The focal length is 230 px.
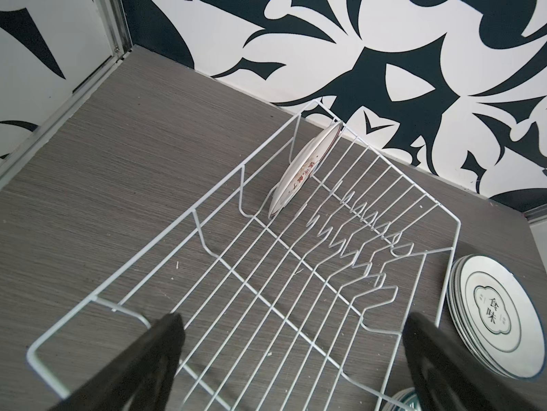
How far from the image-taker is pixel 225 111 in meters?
0.493

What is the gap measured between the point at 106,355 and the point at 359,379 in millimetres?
341

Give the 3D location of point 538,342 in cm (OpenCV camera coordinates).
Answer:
(50.1, 24.3, 40.6)

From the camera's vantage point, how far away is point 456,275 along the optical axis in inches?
16.93

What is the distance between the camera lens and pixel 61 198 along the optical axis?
348 mm

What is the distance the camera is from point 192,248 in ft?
1.186

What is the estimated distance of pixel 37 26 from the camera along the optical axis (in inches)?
14.69

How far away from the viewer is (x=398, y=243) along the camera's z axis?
1.538ft

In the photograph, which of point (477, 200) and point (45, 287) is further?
point (477, 200)

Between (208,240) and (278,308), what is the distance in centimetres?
14.5

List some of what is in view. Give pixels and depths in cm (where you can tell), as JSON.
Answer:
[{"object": "black cloud emblem", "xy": [494, 312], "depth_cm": 42.5}, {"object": "white plate", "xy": [299, 170], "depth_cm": 27.8}, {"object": "white wire dish rack", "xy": [274, 271]}]

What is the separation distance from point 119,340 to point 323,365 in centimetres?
27.2

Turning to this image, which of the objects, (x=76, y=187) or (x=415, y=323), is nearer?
(x=415, y=323)

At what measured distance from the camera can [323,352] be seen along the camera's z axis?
1.125 feet

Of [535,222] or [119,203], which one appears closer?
[119,203]

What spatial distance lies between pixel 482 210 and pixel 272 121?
2.011 feet

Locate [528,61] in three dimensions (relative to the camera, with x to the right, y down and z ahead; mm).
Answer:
(470, -248, 381)

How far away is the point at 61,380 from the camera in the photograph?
27.4 centimetres
